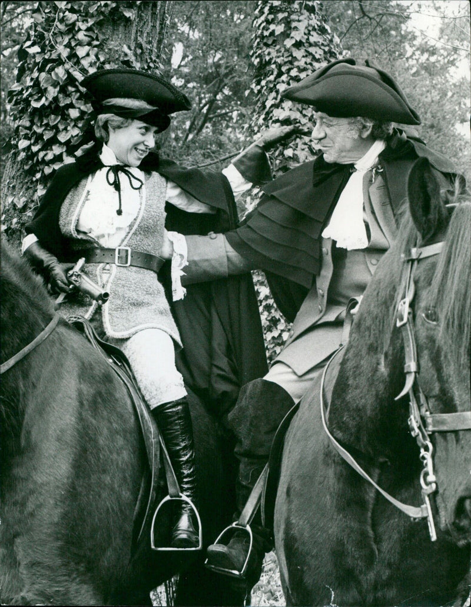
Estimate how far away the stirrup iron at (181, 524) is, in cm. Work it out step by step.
Opposite edges: (179, 493), (178, 552)
Physical span across the view ≈ 28.9 cm
Span in pixels = √((179 − 178)² + (552 − 493)²) = 59 px
Focal length ≈ 760 px
Distance = focal length × physical span / span in pixels = 760 × 28.9 / 59 = 372.3 cm
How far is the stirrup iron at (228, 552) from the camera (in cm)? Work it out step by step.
Opposite edges: (238, 521), (223, 575)
Physical span across the view ≈ 27.7 cm
Span in pixels = √((238 − 223)² + (575 − 521)²) = 56 px
Distance = focal length × physical span / span in pixels = 760 × 27.7 / 56 = 375.9 cm
